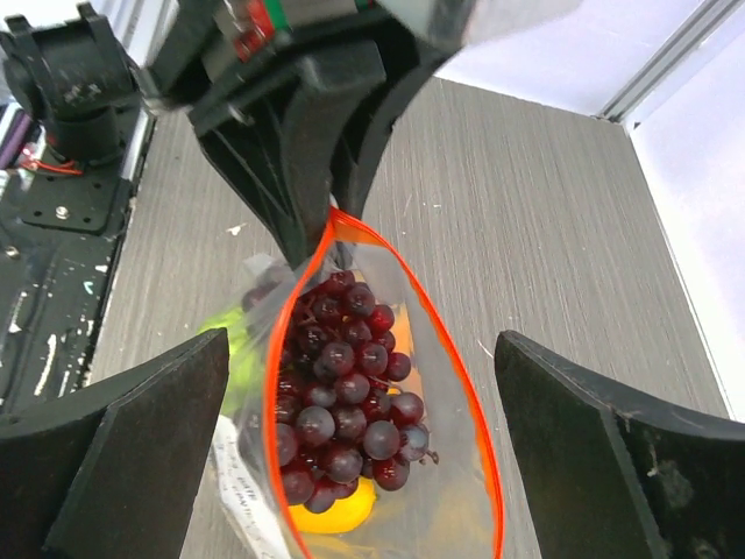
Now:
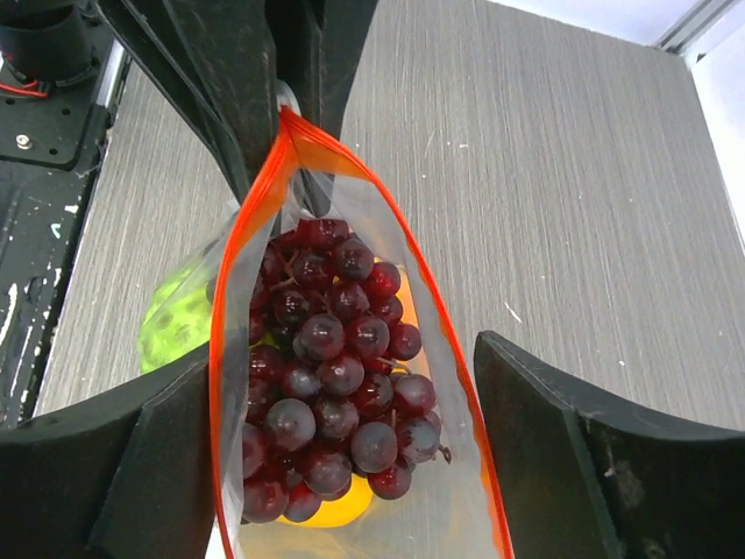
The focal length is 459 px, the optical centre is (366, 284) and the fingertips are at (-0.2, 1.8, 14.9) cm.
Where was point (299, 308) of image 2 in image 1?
[319, 339]
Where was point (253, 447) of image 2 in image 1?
[289, 440]
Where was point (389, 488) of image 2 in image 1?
[391, 480]
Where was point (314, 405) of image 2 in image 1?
[332, 412]
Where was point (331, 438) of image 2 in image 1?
[345, 438]
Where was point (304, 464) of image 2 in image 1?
[325, 459]
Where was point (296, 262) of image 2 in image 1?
[314, 305]
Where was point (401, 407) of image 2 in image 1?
[396, 416]
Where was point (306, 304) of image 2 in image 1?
[324, 336]
